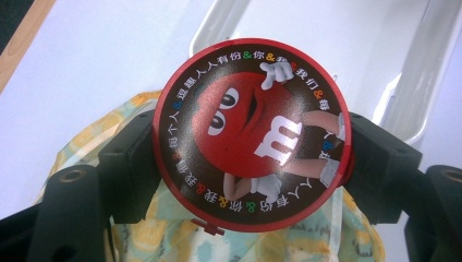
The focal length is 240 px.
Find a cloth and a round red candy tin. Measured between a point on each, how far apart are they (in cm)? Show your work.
Cloth: pixel (333, 236), depth: about 16.6 cm
Round red candy tin: pixel (252, 132), depth: about 8.8 cm
Offset in the image plane: about 9.8 cm
Depth offset = 16.6 - 8.8 = 7.8 cm
Straight-line distance = sqrt(offset in the image plane^2 + depth offset^2) = sqrt(9.8^2 + 7.8^2) = 12.5 cm
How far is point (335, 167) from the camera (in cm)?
8.3
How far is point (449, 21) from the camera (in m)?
0.21
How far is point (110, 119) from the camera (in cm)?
22.4
